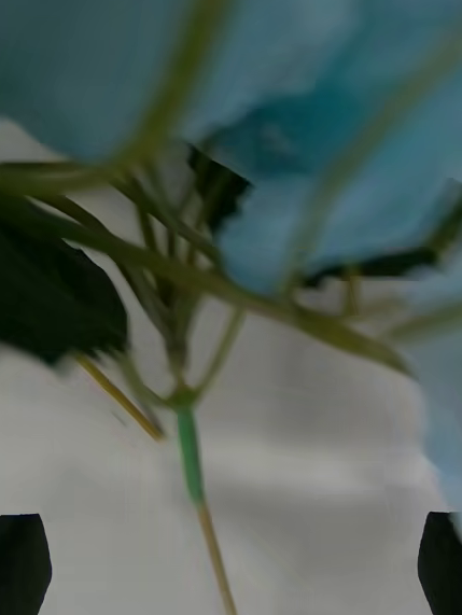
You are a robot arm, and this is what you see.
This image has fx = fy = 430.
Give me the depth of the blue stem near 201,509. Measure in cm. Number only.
14.1
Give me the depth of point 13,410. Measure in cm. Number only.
14.5
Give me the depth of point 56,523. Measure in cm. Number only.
16.6
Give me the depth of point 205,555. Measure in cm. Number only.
15.0
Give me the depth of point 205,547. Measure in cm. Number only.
14.8
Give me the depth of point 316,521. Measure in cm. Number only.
13.0
